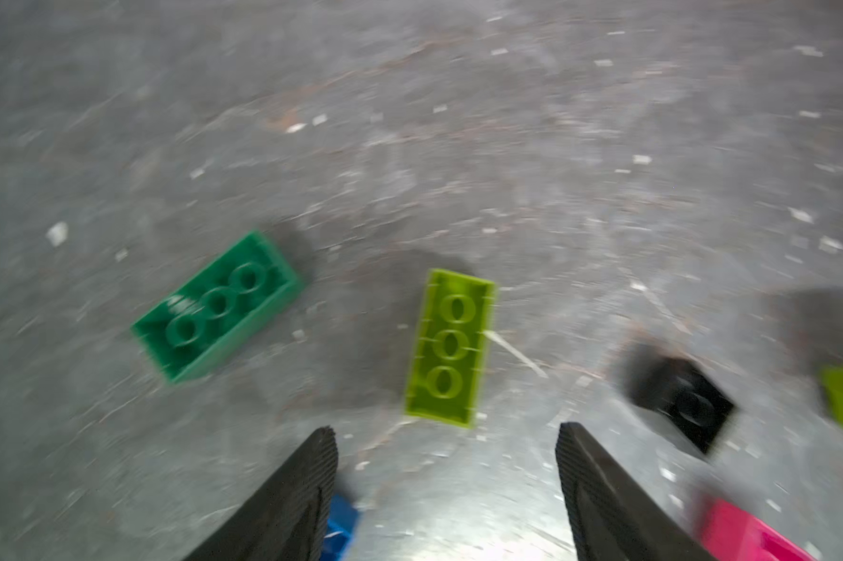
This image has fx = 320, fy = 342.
Find the left/right offset of the green brick seen at 209,316 relative to the tips of the gripper. (in cm) A rough figure will do.
=> left 11 cm
Please tell me the depth of the green brick seen at 209,316 as seen from the camera. (in cm) A rough figure will do.
=> approx. 14 cm
